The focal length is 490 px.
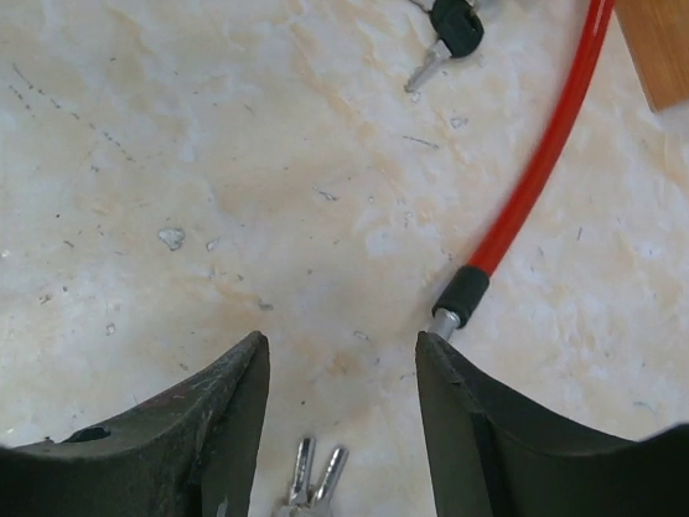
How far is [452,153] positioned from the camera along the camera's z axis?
235 mm

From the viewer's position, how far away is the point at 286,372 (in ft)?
0.630

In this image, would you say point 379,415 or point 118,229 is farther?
point 379,415

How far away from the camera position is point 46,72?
17.6 cm

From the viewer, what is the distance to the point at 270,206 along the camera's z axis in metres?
0.199

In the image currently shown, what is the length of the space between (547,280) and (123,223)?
0.650ft

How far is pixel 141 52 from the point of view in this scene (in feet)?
0.620

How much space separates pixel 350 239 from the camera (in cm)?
21.0

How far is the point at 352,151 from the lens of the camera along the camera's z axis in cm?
21.6

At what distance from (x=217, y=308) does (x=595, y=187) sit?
0.214 meters

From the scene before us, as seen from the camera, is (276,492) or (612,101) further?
(612,101)

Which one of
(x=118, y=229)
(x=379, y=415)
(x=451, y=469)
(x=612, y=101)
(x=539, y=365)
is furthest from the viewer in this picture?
(x=612, y=101)

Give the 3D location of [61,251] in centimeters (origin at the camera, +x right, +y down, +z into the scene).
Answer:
(-9.8, -0.3, 17.0)

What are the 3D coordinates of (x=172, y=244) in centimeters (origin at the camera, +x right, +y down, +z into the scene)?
(-6.4, -0.5, 18.3)

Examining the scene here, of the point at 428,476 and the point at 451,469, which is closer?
the point at 451,469

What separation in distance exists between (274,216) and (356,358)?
6.8 cm

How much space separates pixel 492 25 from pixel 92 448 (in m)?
0.266

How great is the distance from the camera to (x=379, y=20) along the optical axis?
0.230 meters

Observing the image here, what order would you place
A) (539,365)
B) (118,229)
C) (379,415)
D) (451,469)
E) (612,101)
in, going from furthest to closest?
(612,101), (539,365), (379,415), (118,229), (451,469)

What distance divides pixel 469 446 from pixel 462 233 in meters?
0.158

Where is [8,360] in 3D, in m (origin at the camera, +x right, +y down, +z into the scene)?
(-0.111, 0.033, 0.160)

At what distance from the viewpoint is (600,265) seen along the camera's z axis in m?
0.262
